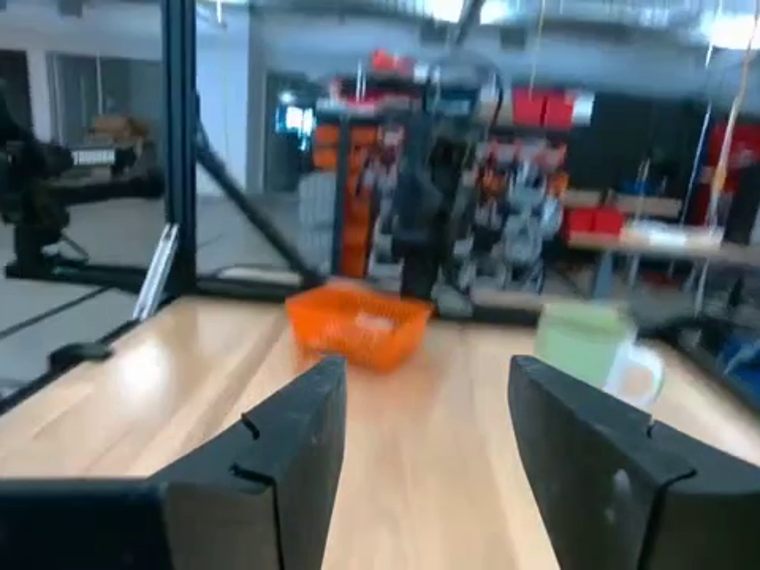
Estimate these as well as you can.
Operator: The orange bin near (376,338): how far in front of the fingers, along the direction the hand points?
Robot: about 406 mm
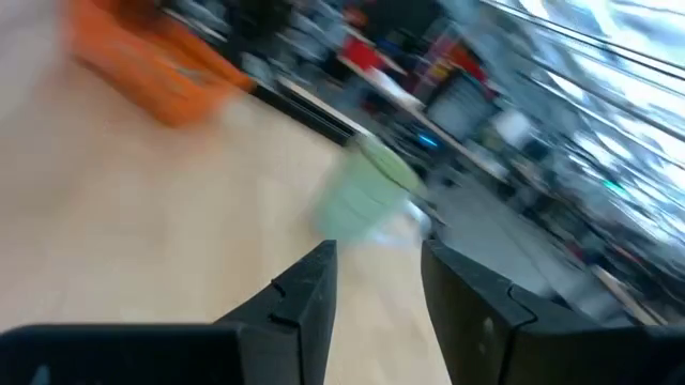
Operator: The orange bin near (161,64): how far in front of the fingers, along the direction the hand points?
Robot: about 232 mm
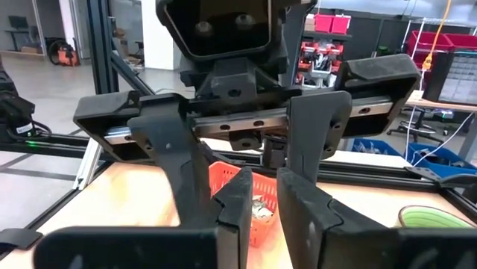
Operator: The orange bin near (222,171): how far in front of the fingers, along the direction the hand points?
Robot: about 303 mm
